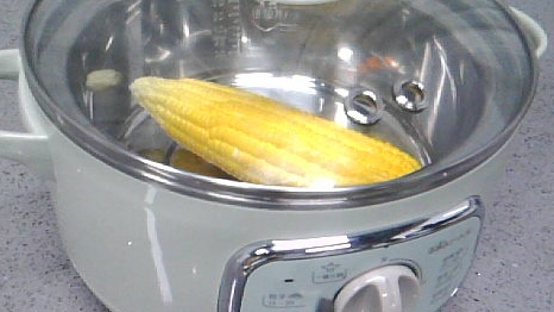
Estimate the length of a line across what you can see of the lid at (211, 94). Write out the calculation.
Physical size ≈ 20.8 cm
Edge pixels: (33, 94), (532, 94)
Size in pixels = 532 − 33 = 499 px
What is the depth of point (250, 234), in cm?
21.6
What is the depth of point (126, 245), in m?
0.244
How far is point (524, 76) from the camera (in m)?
0.265
